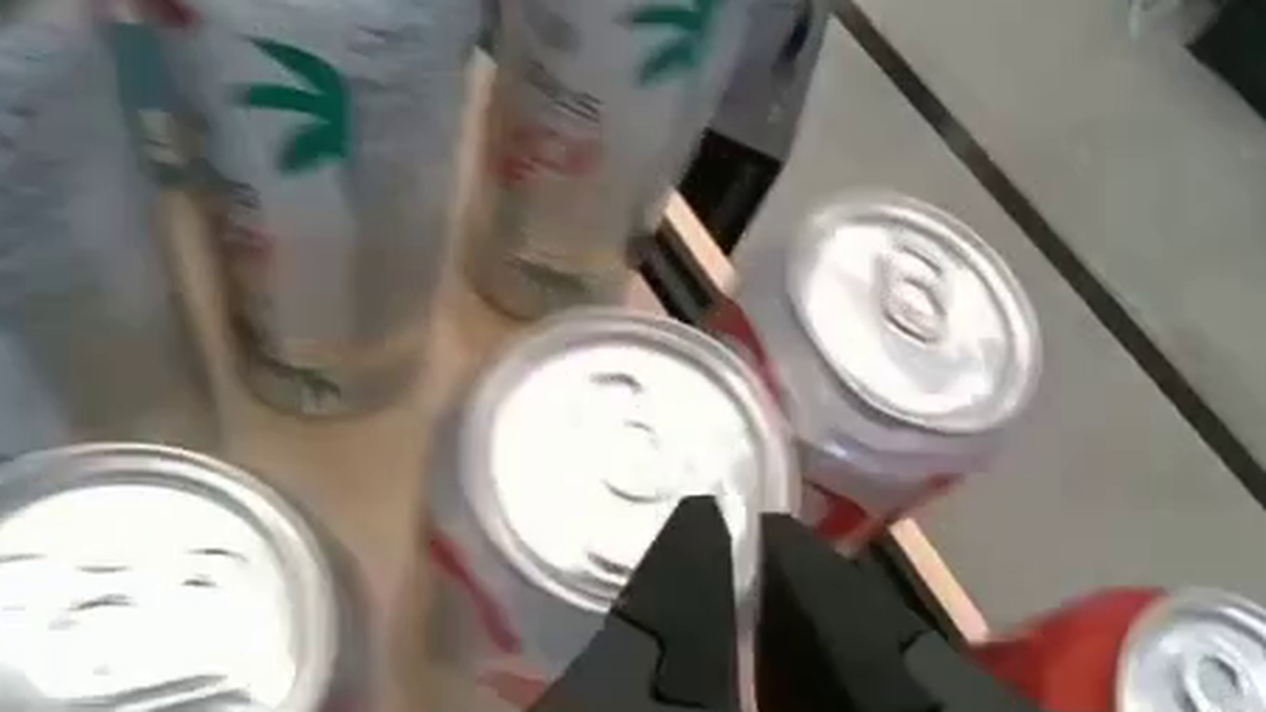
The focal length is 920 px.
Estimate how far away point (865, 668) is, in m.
0.068
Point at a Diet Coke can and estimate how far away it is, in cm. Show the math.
Location: (620, 420)
Edges: (427, 562), (773, 405)
Size in pixels = sqrt((773 - 427)^2 + (562 - 405)^2) = 380 px
True size: about 6.4 cm
Distance = focal length * true size / size in pixels = 920 * 6.4 / 380 = 15.5 cm
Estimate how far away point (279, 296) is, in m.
0.201
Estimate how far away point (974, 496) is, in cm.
150.6
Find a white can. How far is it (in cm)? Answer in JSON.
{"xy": [322, 40], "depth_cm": 13.9}
